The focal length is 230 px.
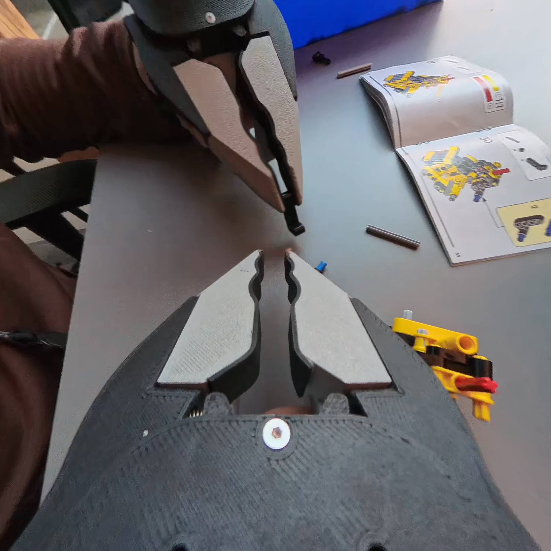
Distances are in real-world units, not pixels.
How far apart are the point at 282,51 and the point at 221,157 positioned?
0.08 meters

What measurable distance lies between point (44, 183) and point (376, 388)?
1.619ft

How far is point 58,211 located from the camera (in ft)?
1.11

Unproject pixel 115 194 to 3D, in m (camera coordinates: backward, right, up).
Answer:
(-0.242, -0.168, 0.085)

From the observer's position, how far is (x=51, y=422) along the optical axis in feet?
0.70

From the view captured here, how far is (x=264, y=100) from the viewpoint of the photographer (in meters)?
0.14

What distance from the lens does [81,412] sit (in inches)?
6.25

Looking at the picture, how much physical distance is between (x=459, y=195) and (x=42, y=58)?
15.75 inches

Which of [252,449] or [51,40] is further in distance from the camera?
[51,40]

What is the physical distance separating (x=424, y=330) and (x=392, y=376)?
0.192ft

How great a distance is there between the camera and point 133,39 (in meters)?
0.13

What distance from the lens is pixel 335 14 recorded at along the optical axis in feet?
0.92

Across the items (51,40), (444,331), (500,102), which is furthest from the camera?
(51,40)

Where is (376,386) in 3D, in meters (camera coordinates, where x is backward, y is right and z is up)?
(-0.064, 0.028, -0.031)

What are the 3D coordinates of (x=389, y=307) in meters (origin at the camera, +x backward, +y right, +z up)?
(-0.158, 0.078, -0.022)

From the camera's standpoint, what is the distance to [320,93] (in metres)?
0.26

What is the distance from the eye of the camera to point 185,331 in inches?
3.13

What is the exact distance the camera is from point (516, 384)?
132mm

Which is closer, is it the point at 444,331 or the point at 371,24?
the point at 444,331

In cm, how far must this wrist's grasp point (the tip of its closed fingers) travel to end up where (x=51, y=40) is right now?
32.1

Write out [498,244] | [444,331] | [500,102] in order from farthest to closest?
[500,102] > [498,244] > [444,331]

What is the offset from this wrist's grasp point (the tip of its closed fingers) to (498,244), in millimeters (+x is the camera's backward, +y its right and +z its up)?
(-10, 157, 8)

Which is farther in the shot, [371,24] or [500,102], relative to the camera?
[371,24]

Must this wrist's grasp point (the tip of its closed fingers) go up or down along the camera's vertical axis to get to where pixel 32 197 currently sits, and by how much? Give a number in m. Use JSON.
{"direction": "up", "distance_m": 0.100}

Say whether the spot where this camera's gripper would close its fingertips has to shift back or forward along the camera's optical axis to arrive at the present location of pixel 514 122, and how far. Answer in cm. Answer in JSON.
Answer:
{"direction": "forward", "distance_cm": 5.3}

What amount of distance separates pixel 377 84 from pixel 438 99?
5.9 cm

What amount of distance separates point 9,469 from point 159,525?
27.7 cm
